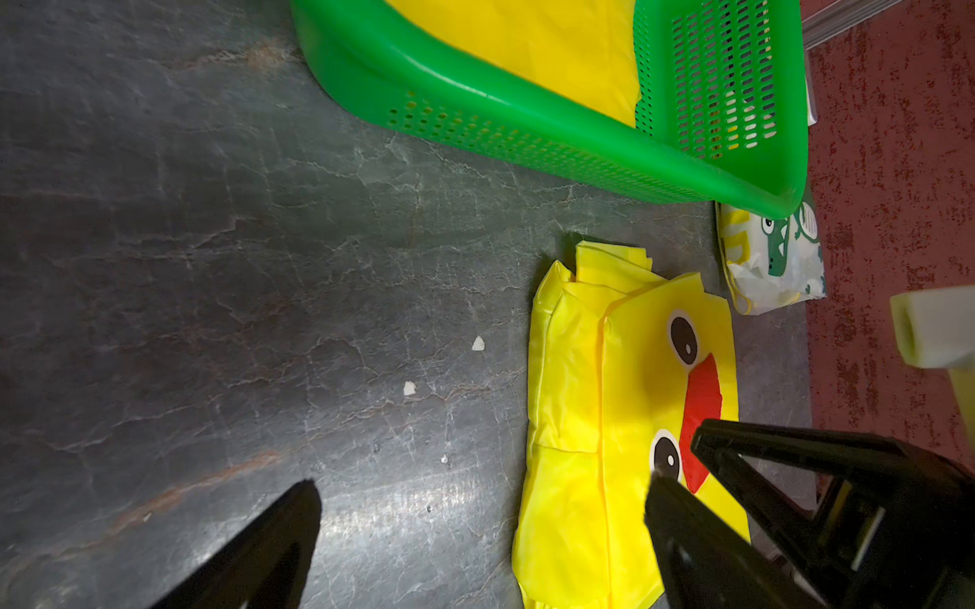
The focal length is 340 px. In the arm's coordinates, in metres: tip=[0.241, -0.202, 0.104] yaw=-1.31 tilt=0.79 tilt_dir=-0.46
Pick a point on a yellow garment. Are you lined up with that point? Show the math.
Yellow garment: pixel (563, 43)
Going straight down, the gripper lands at: (380, 423)
Offset right in the picture ≈ 0.108 m
Offset up in the picture ≈ 0.224 m
Picture right, in the arm's axes = (cos(yaw), sin(yaw)) = (cos(-1.31), sin(-1.31)) = (0.258, -0.966)
Picture up, in the arm's axes = (-sin(yaw), cos(yaw)) = (0.966, 0.258)
Move = offset right · picture right + offset up · picture up = 0.108 · (0.258, -0.966) + 0.224 · (0.966, 0.258) = (0.244, -0.047) m
Target = tip + move = (0.241, -0.202) + (0.244, -0.047) = (0.485, -0.249) m
Length of the move = √(0.244² + (-0.047)²) = 0.248 m
Lined up (within 0.02 m)? 0.248 ≥ 0.02, so no
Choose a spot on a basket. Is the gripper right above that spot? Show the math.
Basket: pixel (716, 142)
Going straight down, the gripper lands at: (380, 423)
Offset right in the picture ≈ 0.275 m
Offset up in the picture ≈ 0.199 m
Picture right, in the arm's axes = (cos(yaw), sin(yaw)) = (cos(-1.31), sin(-1.31)) = (0.258, -0.966)
Picture up, in the arm's axes = (-sin(yaw), cos(yaw)) = (0.966, 0.258)
Move = offset right · picture right + offset up · picture up = 0.275 · (0.258, -0.966) + 0.199 · (0.966, 0.258) = (0.263, -0.214) m
Target = tip + move = (0.241, -0.202) + (0.263, -0.214) = (0.504, -0.416) m
Length of the move = √(0.263² + (-0.214)²) = 0.339 m
Lined up (within 0.02 m)? 0.339 ≥ 0.02, so no
